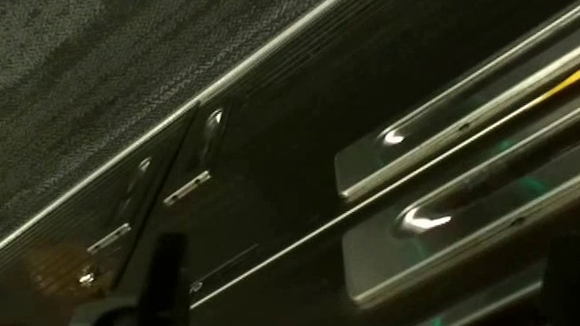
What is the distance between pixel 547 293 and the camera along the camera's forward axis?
0.164 meters

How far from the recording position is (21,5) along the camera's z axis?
0.967 meters

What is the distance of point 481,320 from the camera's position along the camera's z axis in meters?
0.188

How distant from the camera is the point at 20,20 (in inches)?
38.34

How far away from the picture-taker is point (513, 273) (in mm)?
195

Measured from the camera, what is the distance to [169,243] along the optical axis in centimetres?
14.3

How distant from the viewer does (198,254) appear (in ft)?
1.238
